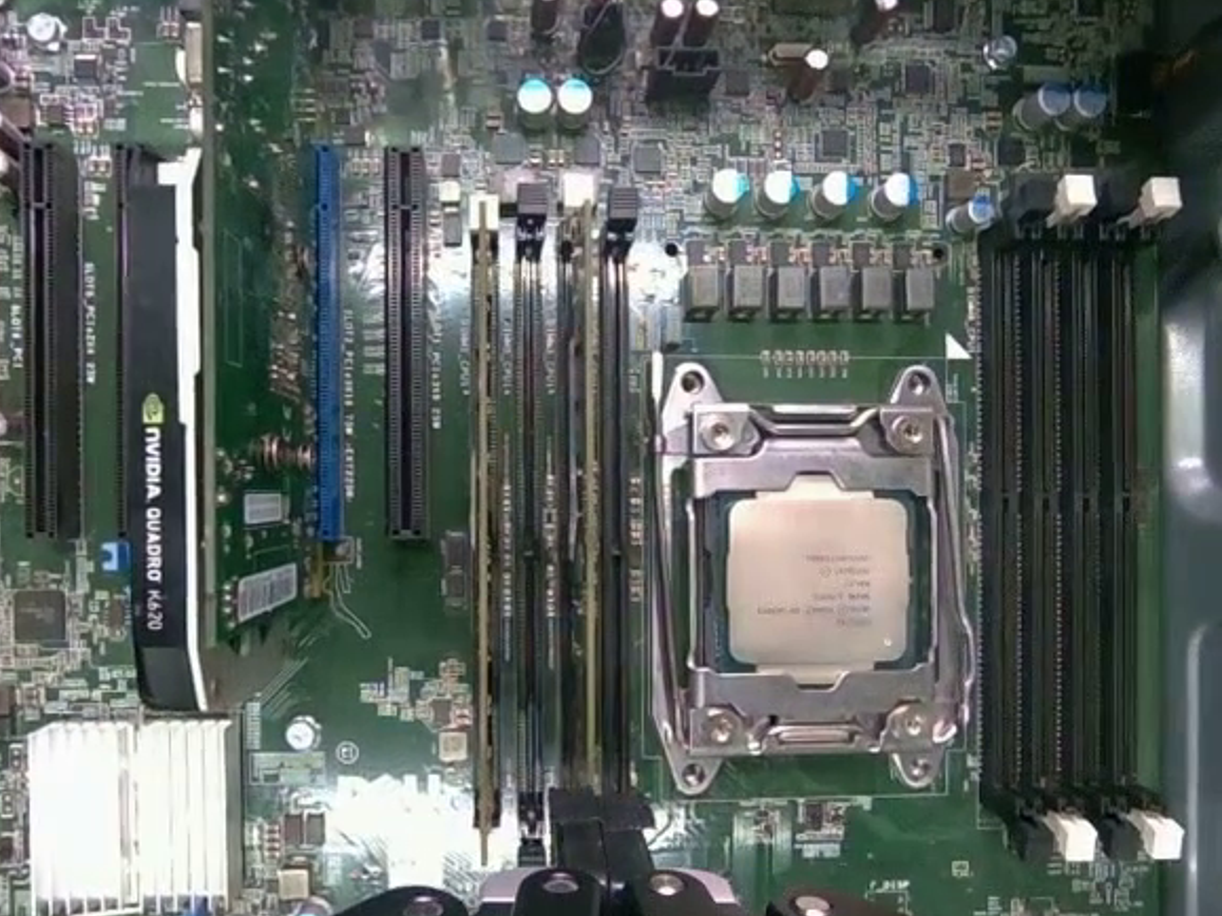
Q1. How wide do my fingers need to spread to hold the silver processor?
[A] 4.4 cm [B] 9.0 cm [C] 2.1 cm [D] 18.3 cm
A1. [A] 4.4 cm

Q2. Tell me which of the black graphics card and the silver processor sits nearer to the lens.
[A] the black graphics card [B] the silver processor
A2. [A] the black graphics card

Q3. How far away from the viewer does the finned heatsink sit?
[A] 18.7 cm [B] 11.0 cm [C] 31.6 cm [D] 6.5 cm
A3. [A] 18.7 cm

